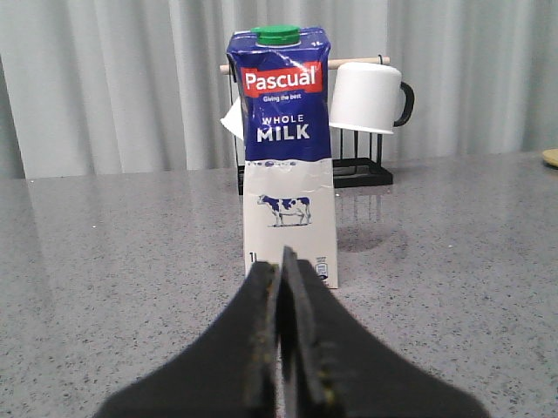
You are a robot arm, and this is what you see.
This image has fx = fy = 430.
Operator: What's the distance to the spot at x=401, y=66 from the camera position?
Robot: 76.3 cm.
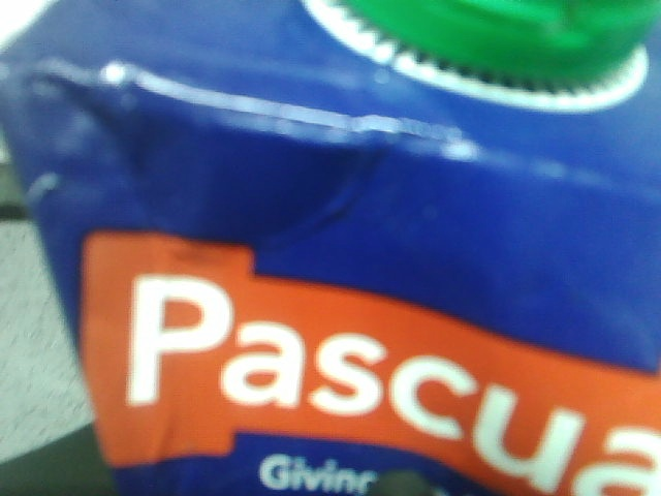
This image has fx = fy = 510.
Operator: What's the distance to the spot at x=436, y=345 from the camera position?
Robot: 6.9 cm.
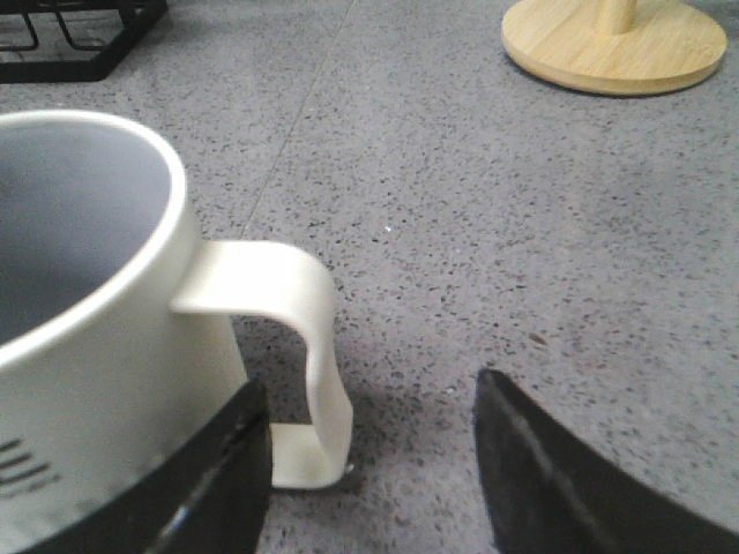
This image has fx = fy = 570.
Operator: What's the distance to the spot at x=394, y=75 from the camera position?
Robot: 34.3 cm.
